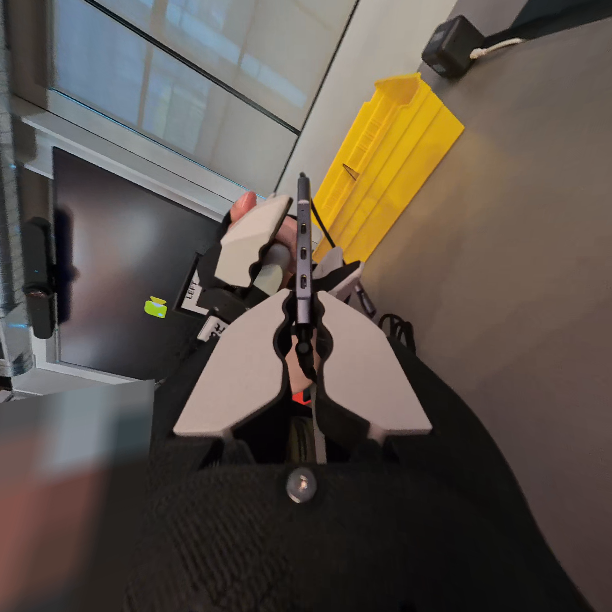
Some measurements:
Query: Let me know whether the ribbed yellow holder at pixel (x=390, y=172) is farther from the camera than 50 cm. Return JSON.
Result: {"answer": false}
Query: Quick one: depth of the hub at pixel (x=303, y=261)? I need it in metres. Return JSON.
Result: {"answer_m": 0.130}
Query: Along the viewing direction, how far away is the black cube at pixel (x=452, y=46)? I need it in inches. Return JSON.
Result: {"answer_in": 14.9}
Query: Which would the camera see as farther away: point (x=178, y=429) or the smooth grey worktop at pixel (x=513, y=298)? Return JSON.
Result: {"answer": "smooth grey worktop at pixel (x=513, y=298)"}
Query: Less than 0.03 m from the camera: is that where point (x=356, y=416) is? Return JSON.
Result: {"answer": false}
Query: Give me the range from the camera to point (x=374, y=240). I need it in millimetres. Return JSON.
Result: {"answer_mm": 456}
